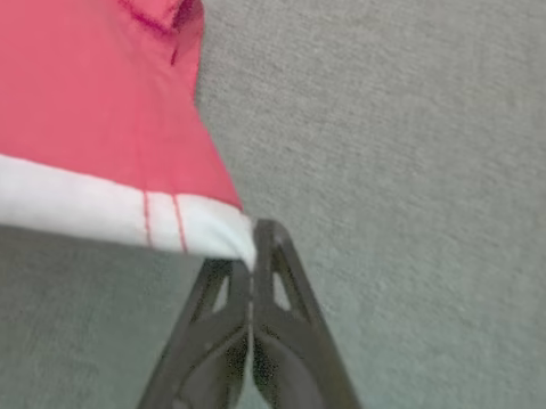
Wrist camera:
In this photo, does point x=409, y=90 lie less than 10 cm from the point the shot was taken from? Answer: no
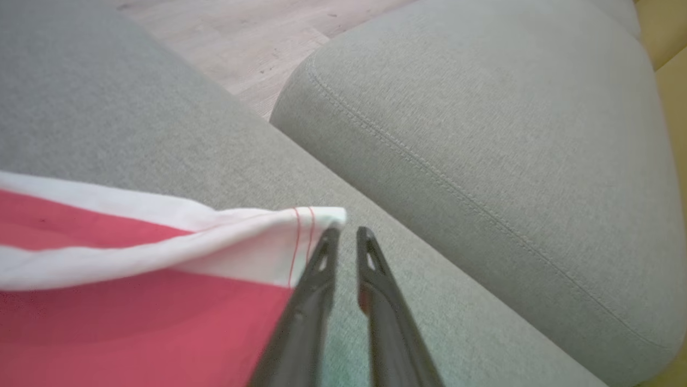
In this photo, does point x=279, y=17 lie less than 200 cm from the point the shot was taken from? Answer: yes
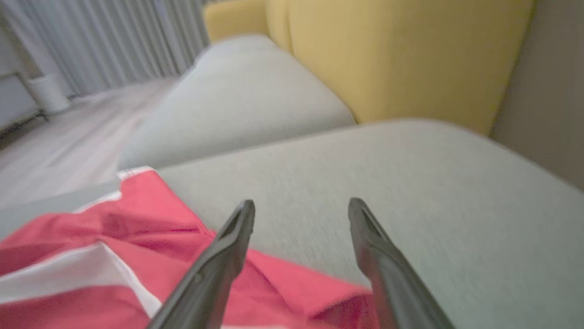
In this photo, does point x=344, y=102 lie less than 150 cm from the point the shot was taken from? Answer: yes
